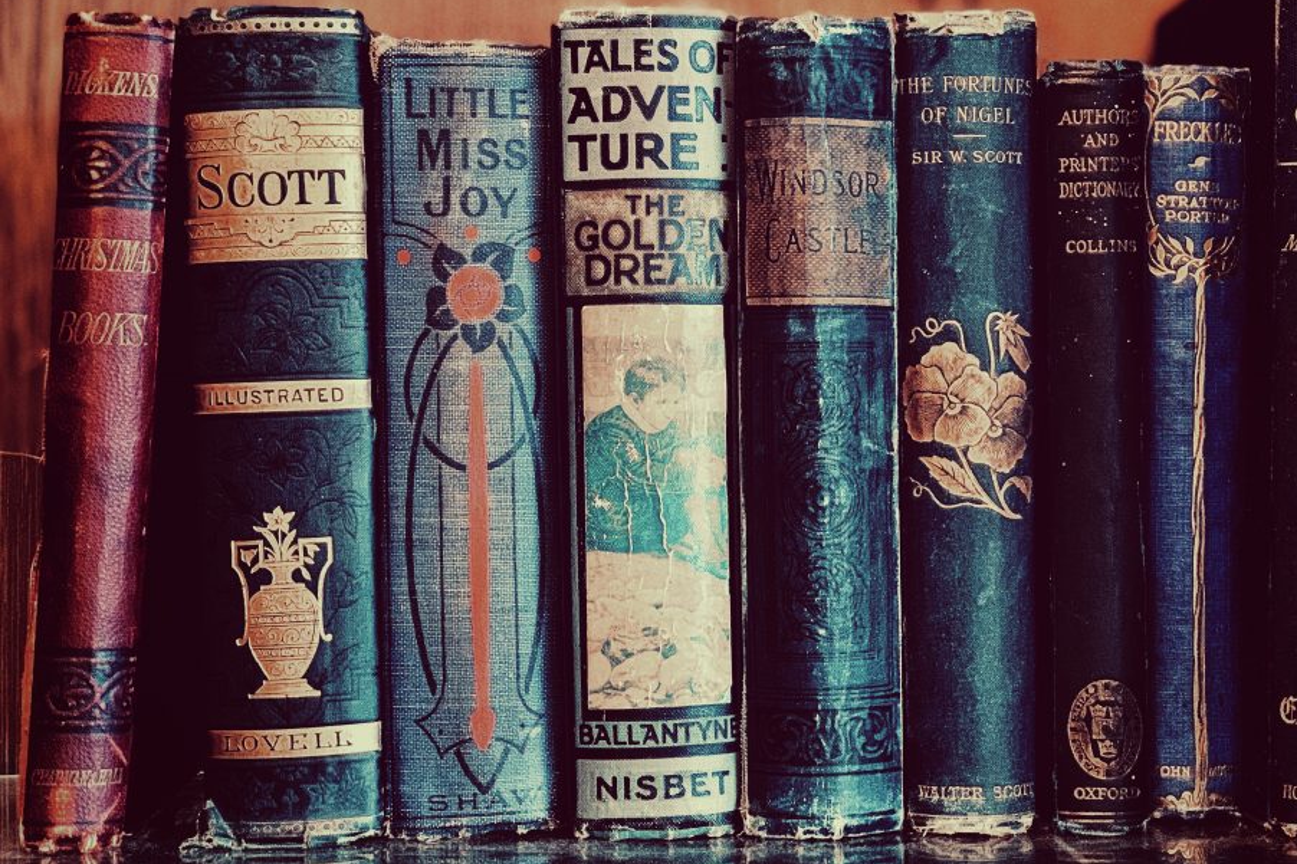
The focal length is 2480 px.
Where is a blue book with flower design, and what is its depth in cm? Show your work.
Location: (966, 417)
Endpoints: (961, 16), (972, 828)
Size in pixels = √((972 - 961)² + (828 - 16)²) = 812 px
Actual size ≈ 18.7 cm
Depth = focal length × actual size / size in pixels = 2480 × 18.7 / 812 = 57.1 cm
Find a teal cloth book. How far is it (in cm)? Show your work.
Location: (282, 420)
Endpoints: (269, 7), (294, 844)
Size in pixels = √((294 - 269)² + (844 - 7)²) = 837 px
Actual size ≈ 19.0 cm
Depth = focal length × actual size / size in pixels = 2480 × 19.0 / 837 = 56.3 cm
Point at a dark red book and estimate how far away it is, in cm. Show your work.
Location: (98, 426)
Endpoints: (74, 844), (121, 19)
Size in pixels = √((121 - 74)² + (844 - 19)²) = 826 px
Actual size ≈ 18.6 cm
Depth = focal length × actual size / size in pixels = 2480 × 18.6 / 826 = 55.8 cm
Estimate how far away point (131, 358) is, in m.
0.560
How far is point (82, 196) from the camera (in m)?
0.558
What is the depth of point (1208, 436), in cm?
57.8
